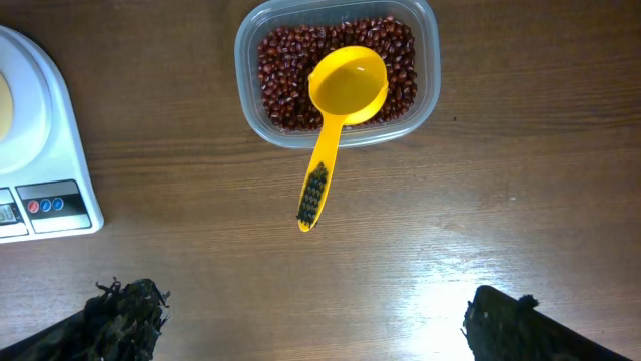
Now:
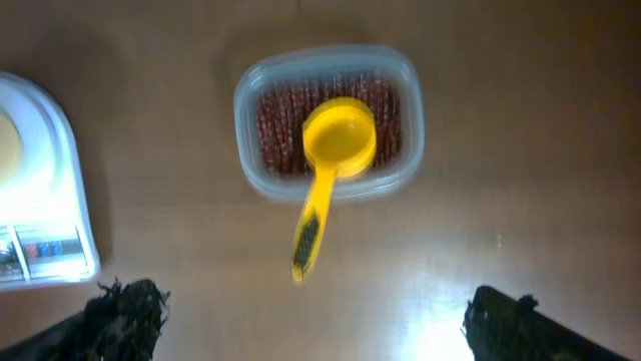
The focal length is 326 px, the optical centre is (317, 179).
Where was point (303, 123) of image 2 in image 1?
[309, 68]
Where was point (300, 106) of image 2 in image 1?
[306, 48]
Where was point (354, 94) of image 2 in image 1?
[363, 34]
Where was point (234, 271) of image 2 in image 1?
[239, 226]
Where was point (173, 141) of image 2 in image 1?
[171, 91]
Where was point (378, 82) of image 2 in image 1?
[390, 19]
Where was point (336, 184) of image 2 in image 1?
[343, 132]
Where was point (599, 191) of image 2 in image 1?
[623, 142]
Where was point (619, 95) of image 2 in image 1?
out of view
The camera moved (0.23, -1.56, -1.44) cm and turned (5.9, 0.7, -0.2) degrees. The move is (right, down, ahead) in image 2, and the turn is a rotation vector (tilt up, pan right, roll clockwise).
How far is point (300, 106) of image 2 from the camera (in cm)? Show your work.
In image 1: (306, 48)
Lens distortion: small
Without the rotation = (306, 48) rotated by (-5.9, -0.7, 0.2) degrees = (303, 85)
Shift in y = 85 - 106 = -21 px
Pixels from centre = 85 - 179 = -94 px
Depth = (focal length * move down - pixels from centre * move ahead) / shift = (326 * (-1.56) - (-94) * (-1.44)) / (-21) = (-508.56 - 135.36) / (-21) = -643.92 / (-21) = 30.7 cm
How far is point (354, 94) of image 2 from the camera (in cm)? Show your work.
In image 1: (363, 34)
Lens distortion: small
Without the rotation = (363, 34) rotated by (-5.9, -0.7, 0.2) degrees = (358, 73)
Shift in y = 73 - 94 = -21 px
Pixels from centre = 73 - 179 = -106 px
Depth = (focal length * move down - pixels from centre * move ahead) / shift = (326 * (-1.56) - (-106) * (-1.44)) / (-21) = (-508.56 - 152.64) / (-21) = -661.2 / (-21) = 31.5 cm
